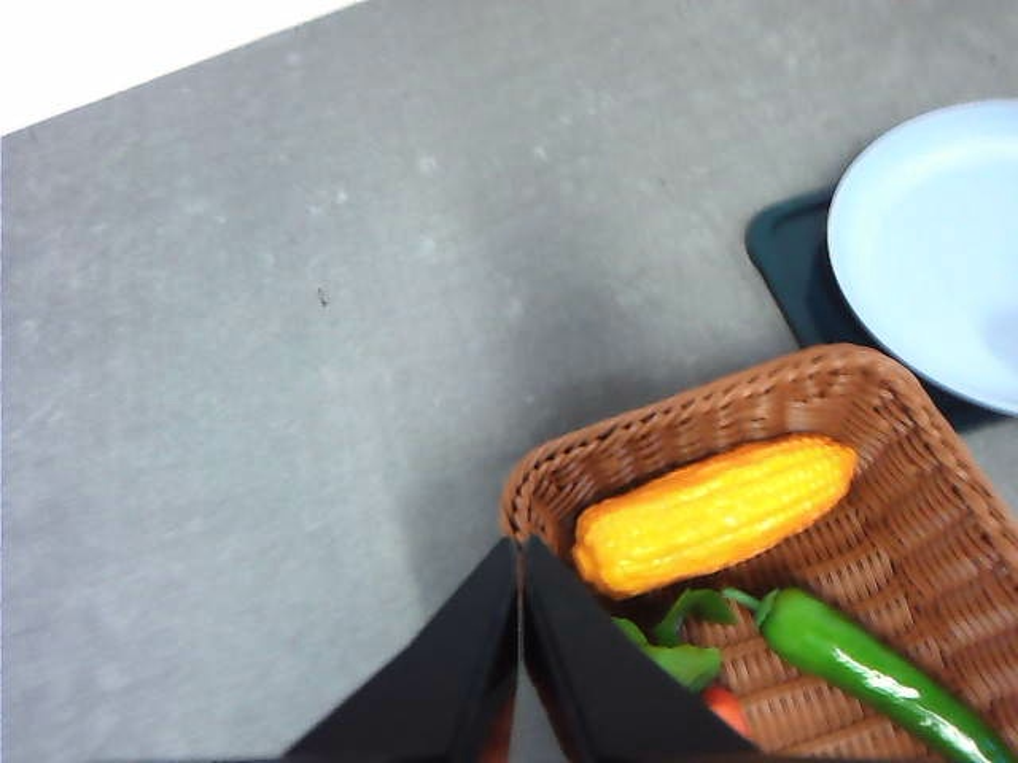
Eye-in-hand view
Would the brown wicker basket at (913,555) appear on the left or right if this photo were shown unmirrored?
right
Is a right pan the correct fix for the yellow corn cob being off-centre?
yes
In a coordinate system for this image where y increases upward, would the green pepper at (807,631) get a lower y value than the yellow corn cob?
yes
